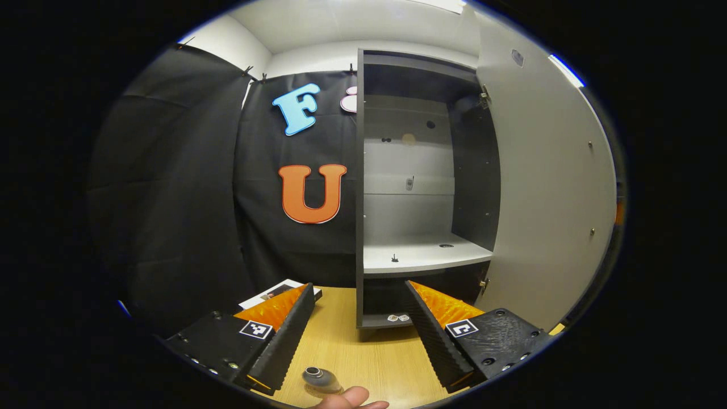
**Question:** Which object lies further away from the lens, the point at x=499, y=240 or the point at x=370, y=132?
**Answer:** The point at x=370, y=132.

**Question:** What's the z-distance of the point at x=346, y=121 from the camera?
**Answer:** 794 millimetres.

**Question:** The point at x=293, y=78 and the point at x=387, y=342: which one is nearer to the camera?
**Answer:** The point at x=387, y=342.

**Question:** Roughly how much farther back than the point at x=461, y=324 is the point at x=316, y=341?
**Answer:** 336 millimetres.

**Question:** Work out how far the point at x=461, y=324 is from the point at x=316, y=341.
**Answer:** 557 millimetres.

**Question:** What distance separates the point at x=293, y=78 from the point at x=387, y=342?
**Answer:** 1436 millimetres.

